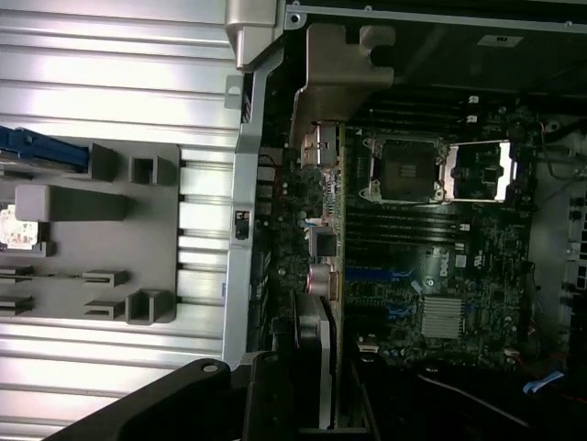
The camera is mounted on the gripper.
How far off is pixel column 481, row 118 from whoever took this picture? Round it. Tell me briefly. That's 39 cm.
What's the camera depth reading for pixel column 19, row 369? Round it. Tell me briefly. That's 43 cm.
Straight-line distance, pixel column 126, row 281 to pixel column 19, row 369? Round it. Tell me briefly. Close to 17 cm.
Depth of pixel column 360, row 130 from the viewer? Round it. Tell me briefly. Looks like 40 cm.
